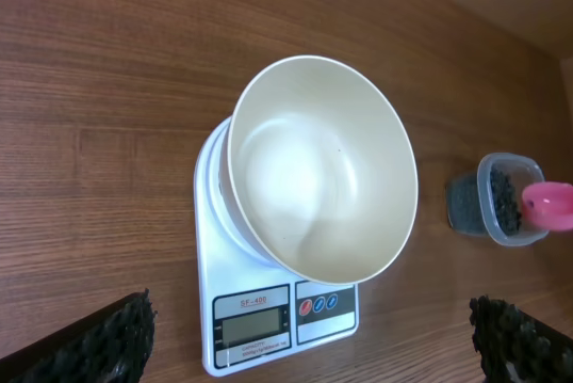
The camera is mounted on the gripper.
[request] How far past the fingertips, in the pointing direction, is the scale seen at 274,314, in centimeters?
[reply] 14.5 centimeters forward.
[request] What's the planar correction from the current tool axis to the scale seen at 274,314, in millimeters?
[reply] Go 39 millimeters left and 149 millimeters down.
